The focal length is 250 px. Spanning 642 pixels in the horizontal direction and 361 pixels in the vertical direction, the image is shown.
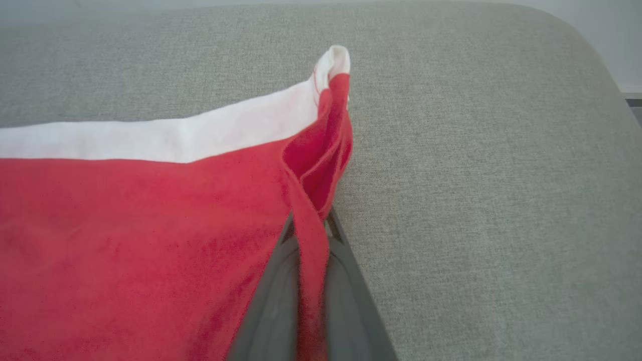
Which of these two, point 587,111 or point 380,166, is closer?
point 380,166

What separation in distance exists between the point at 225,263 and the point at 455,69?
200 millimetres

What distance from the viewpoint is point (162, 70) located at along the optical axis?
0.171 metres

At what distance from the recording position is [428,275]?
0.420 feet

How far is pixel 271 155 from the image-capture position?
0.144 m

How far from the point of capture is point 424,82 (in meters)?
0.170

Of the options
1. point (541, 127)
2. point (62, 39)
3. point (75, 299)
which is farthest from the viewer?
point (62, 39)

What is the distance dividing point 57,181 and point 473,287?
0.793ft

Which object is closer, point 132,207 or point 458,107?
point 132,207

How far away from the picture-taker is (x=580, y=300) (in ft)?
0.418

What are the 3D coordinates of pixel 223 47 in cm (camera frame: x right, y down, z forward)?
(-7.3, -11.3, 18.0)

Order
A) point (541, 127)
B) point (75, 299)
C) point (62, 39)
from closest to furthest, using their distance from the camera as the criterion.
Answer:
point (75, 299) → point (541, 127) → point (62, 39)

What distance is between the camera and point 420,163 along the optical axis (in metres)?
0.148

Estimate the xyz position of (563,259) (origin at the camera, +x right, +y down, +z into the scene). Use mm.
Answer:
(137, 35, 134)

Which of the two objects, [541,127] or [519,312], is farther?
[541,127]

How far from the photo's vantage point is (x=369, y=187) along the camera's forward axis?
14.2 cm

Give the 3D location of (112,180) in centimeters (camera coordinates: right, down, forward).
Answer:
(-12.1, -1.1, 13.7)

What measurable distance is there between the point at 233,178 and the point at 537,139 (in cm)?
19.6

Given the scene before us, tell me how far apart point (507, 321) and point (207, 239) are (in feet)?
0.526

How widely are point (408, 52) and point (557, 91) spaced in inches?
4.60

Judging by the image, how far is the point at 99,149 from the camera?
0.144 meters

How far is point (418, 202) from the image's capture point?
5.51 inches

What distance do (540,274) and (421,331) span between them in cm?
7.6
